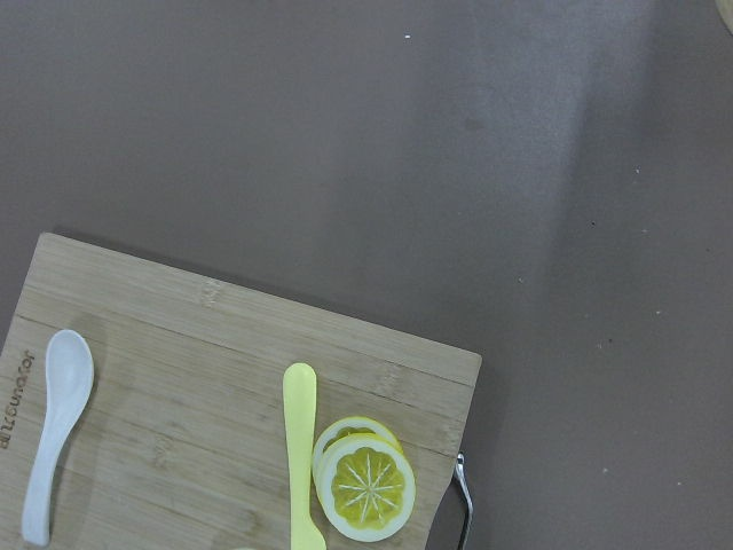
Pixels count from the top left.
### Which object lies further away from the lens, the surface at <592, 275> or the surface at <10, 230>?
The surface at <10, 230>.

### I'd like the distance from the camera to the surface at <702, 116>.
343 mm.

### Judging from the image, how far is the surface at <75, 408> from the surface at <592, 275>?
355 mm.

### The surface at <10, 230> from the surface at <702, 116>, distance?
504 mm.

### Depth reading at the surface at <166, 264>?
387 mm.

### More than 300 mm between the camera and the surface at <110, 241>? Reply YES or NO.
YES.

### Work out how far the surface at <75, 408> is from the camera's viewpoint.
358 mm.

### Measure how far the surface at <110, 241> and the surface at <299, 245> are from each other.
146 mm.

